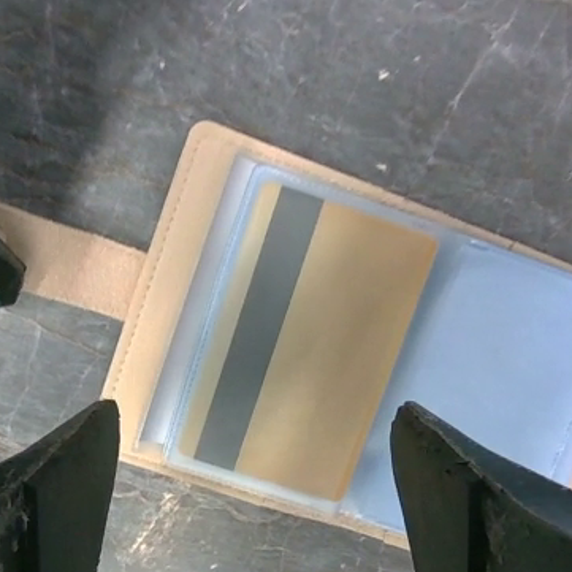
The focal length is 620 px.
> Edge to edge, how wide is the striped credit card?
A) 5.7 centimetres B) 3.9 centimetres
A) 5.7 centimetres
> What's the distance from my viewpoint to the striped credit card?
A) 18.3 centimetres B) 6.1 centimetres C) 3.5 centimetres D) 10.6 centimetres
A) 18.3 centimetres
